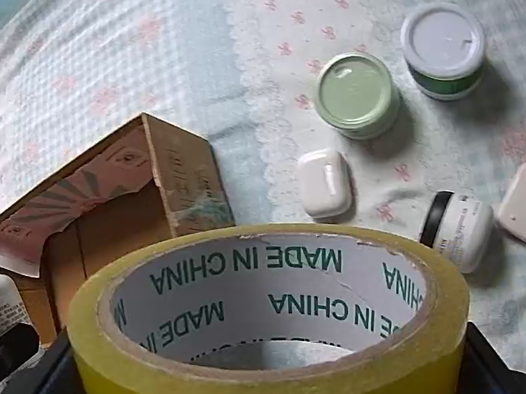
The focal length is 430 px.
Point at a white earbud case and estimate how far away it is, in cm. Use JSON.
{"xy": [325, 181], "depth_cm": 32.9}
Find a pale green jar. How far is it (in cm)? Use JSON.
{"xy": [355, 94], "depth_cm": 29.9}
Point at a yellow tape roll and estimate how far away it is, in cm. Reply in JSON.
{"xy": [268, 393], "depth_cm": 6.6}
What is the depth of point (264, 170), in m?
0.37
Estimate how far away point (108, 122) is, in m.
0.47
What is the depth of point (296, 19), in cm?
35.9
